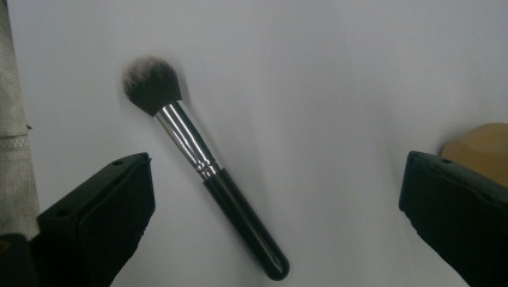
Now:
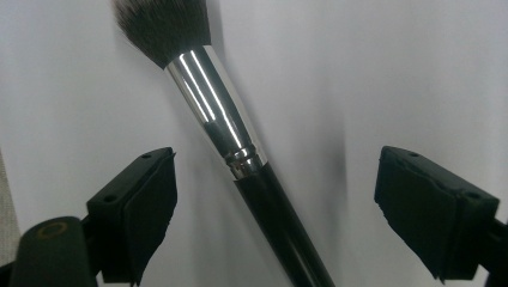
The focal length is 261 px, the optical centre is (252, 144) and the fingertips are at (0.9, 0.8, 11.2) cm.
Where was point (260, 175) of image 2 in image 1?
[219, 176]
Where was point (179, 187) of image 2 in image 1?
[156, 193]
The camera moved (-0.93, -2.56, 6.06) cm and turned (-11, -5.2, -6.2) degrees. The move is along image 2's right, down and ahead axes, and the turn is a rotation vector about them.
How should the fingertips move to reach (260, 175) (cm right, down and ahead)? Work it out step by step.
Match in image 1: (219, 176)
Lens distortion: small
With the camera's turn undone = (219, 176) rotated by (11, 5.2, 6.2) degrees = (242, 123)
Shift in y = 123 - 175 = -52 px
Pixels from centre = 123 - 144 = -21 px
Depth = (focal length * move down - pixels from centre * move ahead) / shift = (261 * (-2.56) - (-21) * 6.06) / (-52) = (-668.16 - (-127.26)) / (-52) = -540.9 / (-52) = 10.4 cm
Right of the camera = (x - centre x) * depth / focal length = (260 - 252) * 10.4 / 261 = 0.3 cm
Down from the camera = (y - centre y) * depth / focal length = (175 - 144) * 10.4 / 261 = 1.2 cm
Offset = (right, down, depth) - fingertips = (0.3, 1.2, 10.4) - (0.9, 0.8, 11.2) = (-0.6, 0.4, -0.8) cm
If I closed now, would that point be between the fingertips? yes
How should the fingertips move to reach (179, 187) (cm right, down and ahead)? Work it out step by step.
Match in image 1: (156, 193)
Lens distortion: small
With the camera's turn undone = (156, 193) rotated by (11, 5.2, 6.2) degrees = (181, 133)
Shift in y = 133 - 187 = -54 px
Pixels from centre = 133 - 144 = -11 px
Depth = (focal length * move down - pixels from centre * move ahead) / shift = (261 * (-2.56) - (-11) * 6.06) / (-54) = (-668.16 - (-66.66)) / (-54) = -601.5 / (-54) = 11.1 cm
Right of the camera = (x - centre x) * depth / focal length = (179 - 252) * 11.1 / 261 = -3.1 cm
Down from the camera = (y - centre y) * depth / focal length = (187 - 144) * 11.1 / 261 = 1.8 cm
Offset = (right, down, depth) - fingertips = (-3.1, 1.8, 11.1) - (0.9, 0.8, 11.2) = (-4.0, 1.0, -0.1) cm
If I closed now, would that point be between the fingertips? maybe
